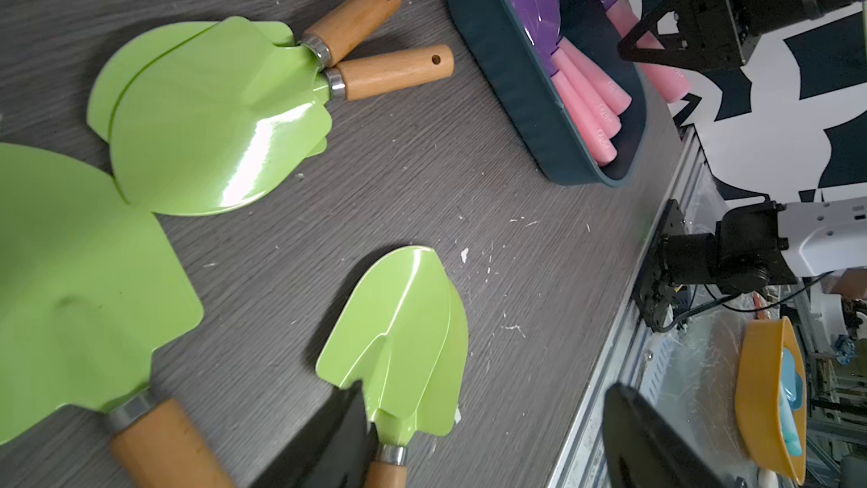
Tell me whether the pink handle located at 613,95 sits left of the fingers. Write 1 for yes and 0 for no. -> 0
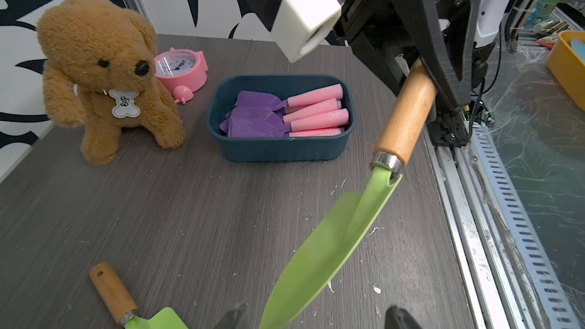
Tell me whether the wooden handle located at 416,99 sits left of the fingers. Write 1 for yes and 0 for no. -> 0
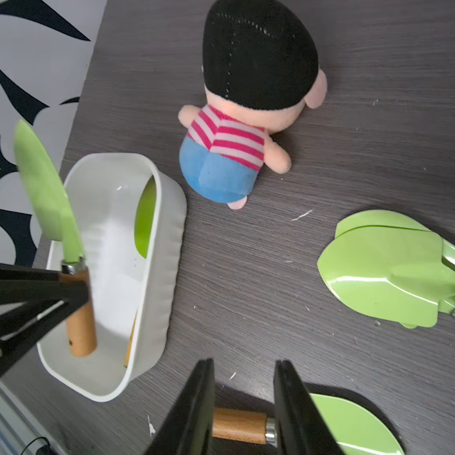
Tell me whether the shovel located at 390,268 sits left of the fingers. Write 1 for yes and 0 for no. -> 0
